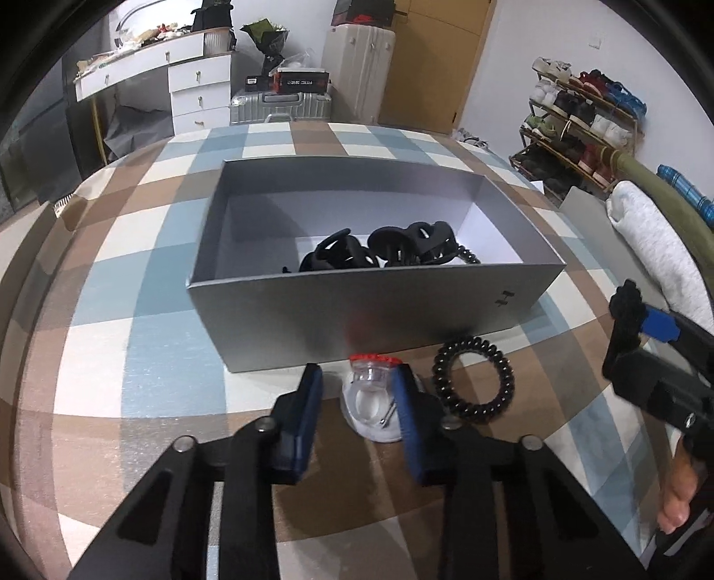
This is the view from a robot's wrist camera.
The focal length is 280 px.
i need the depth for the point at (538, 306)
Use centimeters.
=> ~19.2 centimeters.
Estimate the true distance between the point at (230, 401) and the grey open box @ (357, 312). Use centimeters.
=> ~7.4 centimeters.
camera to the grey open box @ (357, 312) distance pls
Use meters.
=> ~0.106 meters.
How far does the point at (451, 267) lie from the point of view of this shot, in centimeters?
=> ~9.8 centimeters.
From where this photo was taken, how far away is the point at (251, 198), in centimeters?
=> ~15.0 centimeters.
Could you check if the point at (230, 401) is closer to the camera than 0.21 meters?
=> Yes.
